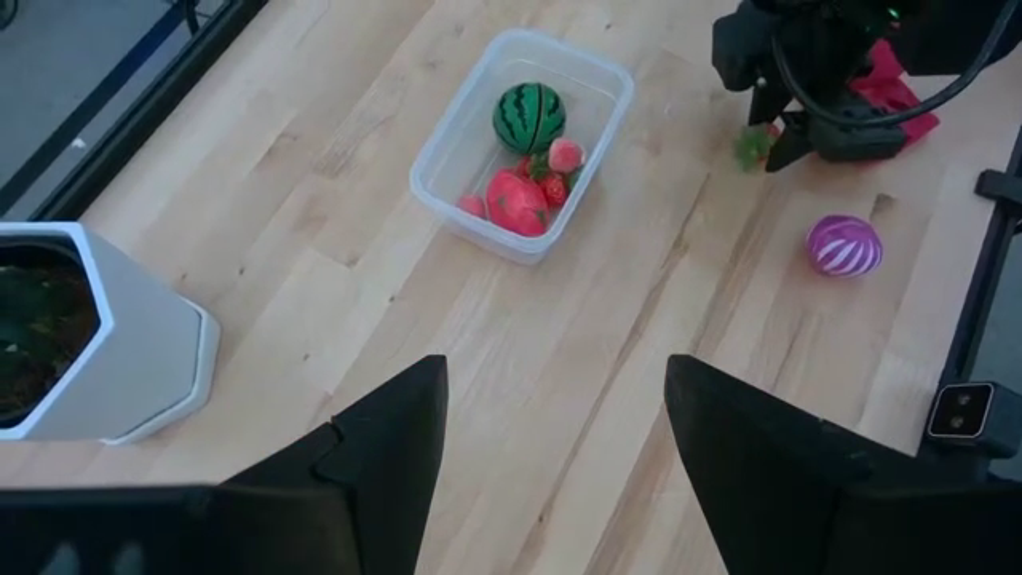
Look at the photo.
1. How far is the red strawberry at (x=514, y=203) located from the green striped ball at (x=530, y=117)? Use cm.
distance from the red strawberry at (x=514, y=203) to the green striped ball at (x=530, y=117) is roughly 7.5 cm
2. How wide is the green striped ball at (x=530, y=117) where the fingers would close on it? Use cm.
To fit around the green striped ball at (x=530, y=117), the fingers should spread 5.5 cm.
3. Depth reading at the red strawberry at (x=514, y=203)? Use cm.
In camera coordinates, the red strawberry at (x=514, y=203) has a depth of 40.7 cm.
